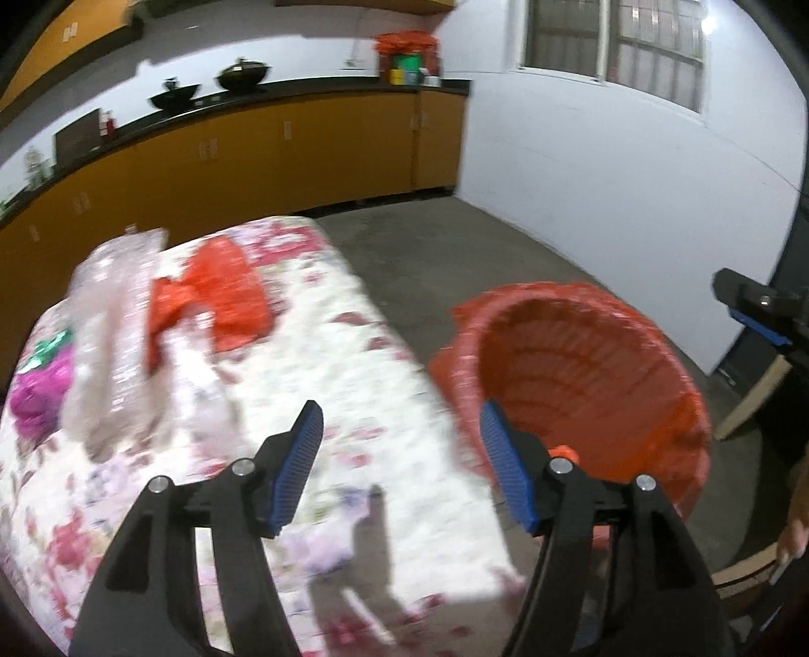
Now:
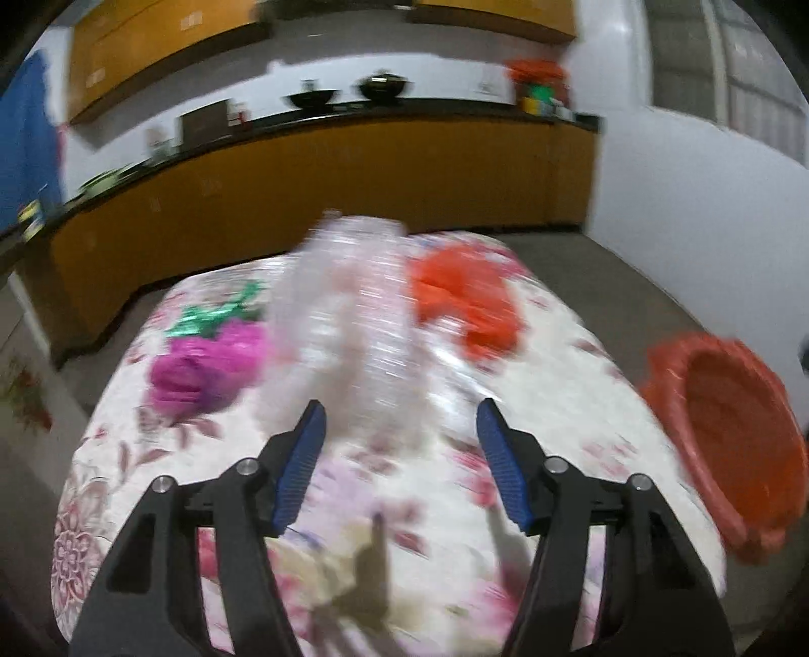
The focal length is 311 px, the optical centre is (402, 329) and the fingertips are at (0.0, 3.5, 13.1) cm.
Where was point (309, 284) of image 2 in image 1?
[79, 309]
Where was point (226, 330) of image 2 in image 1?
[56, 358]
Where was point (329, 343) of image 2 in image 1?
[89, 359]
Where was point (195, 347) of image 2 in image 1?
[31, 379]
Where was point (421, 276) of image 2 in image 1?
[182, 279]
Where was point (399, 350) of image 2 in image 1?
[135, 356]
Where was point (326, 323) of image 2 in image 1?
[88, 342]
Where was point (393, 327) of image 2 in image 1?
[132, 336]
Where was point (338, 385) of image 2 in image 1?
[97, 393]
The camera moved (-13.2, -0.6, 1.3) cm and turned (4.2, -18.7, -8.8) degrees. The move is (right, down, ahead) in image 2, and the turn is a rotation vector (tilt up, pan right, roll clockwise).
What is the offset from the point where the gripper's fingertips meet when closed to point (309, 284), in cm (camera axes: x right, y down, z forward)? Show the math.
Match in image 1: (79, 309)
Lens distortion: too large to triangulate
Depth ≈ 21.0 cm
Right of the camera ≈ -6.5 cm
Down from the camera ≈ -3.2 cm
From the fingertips = (right, down, depth) - fingertips = (-6.5, -3.2, 21.0) - (0.0, 3.5, 13.1) = (-6.5, -6.7, 7.9) cm
Would closing now pinch that exact spot? no
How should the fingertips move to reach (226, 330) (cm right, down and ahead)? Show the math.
Match in image 1: (56, 358)
Lens distortion: too large to triangulate
Depth ≈ 27.5 cm
Right of the camera ≈ -17.6 cm
Down from the camera ≈ 0.0 cm
From the fingertips = (right, down, depth) - fingertips = (-17.6, 0.0, 27.5) - (0.0, 3.5, 13.1) = (-17.6, -3.5, 14.4) cm
Would closing now pinch that exact spot? no
